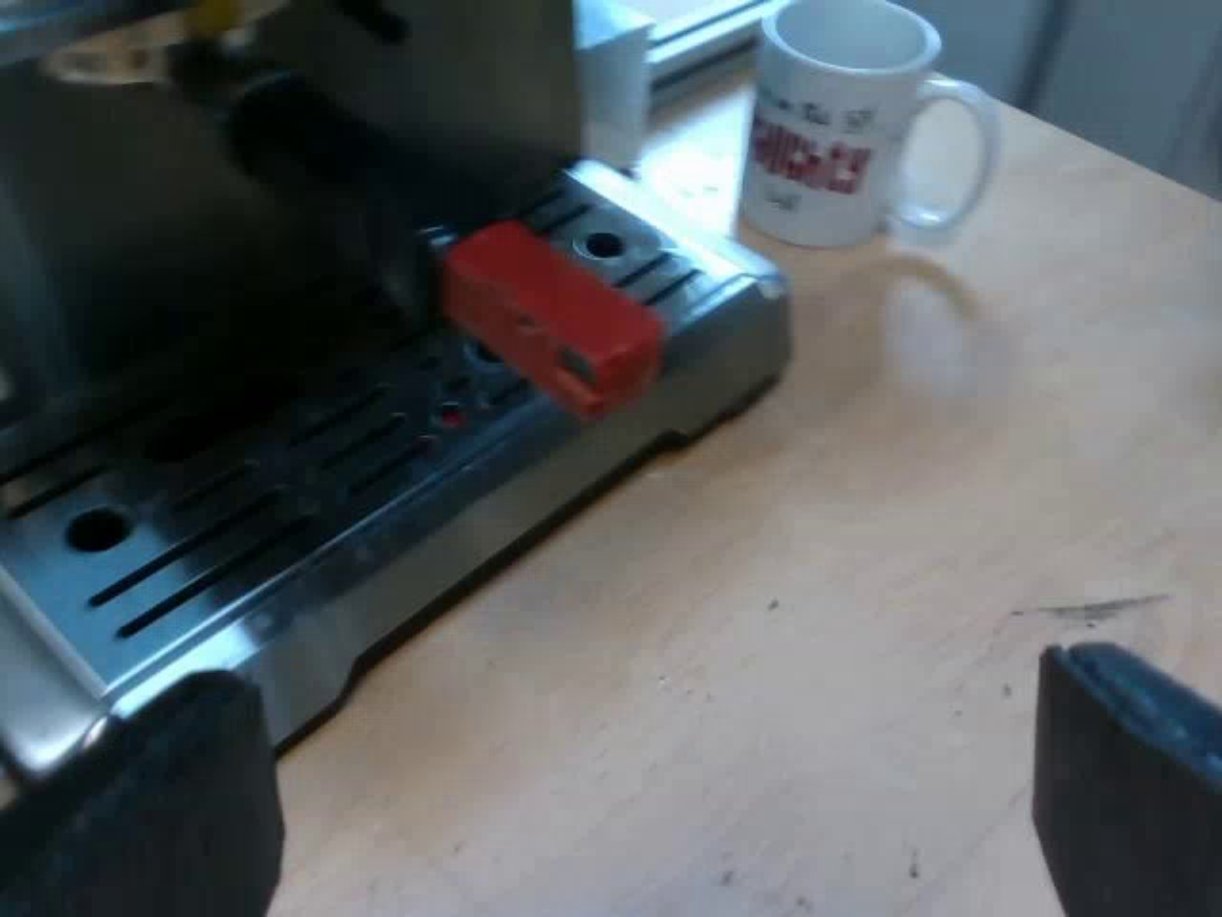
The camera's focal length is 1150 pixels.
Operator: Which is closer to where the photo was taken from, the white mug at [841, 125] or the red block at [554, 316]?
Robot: The red block is nearer.
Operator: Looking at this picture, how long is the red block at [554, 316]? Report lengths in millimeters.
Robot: I'd put the red block at [554, 316] at 48 mm.
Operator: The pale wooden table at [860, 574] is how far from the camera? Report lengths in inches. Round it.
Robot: It's about 17 in away.
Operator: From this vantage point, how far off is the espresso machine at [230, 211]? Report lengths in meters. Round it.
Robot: About 0.40 m from the camera.
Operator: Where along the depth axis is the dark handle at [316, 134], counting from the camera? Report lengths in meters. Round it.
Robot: The camera is 0.25 m from the dark handle at [316, 134].
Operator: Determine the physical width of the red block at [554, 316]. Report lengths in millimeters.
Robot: 24 mm or so.
